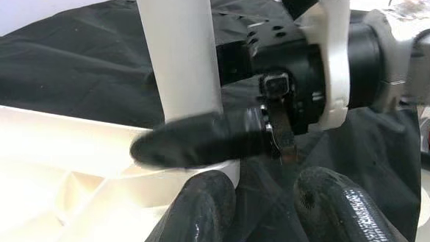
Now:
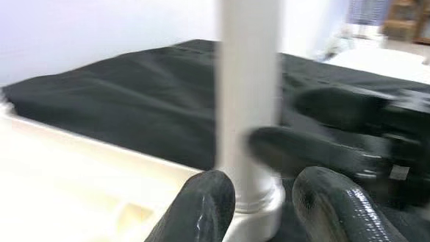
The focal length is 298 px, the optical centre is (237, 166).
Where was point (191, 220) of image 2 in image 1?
on the gripper
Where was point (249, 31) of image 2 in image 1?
out of view
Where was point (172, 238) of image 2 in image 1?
on the gripper
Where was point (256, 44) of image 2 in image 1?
out of view
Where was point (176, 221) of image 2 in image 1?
on the gripper
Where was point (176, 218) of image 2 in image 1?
on the gripper
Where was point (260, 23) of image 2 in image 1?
out of view
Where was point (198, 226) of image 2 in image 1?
on the gripper
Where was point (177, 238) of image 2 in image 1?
on the gripper
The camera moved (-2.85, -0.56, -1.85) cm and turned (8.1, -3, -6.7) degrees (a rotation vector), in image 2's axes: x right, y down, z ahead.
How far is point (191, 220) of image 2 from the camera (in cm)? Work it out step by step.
Match in image 1: it moves with the camera, so can't triangulate
Depth ≈ 6.6 cm
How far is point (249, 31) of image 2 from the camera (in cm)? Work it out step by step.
Match in image 1: out of view, so can't triangulate
Depth ≈ 17.5 cm
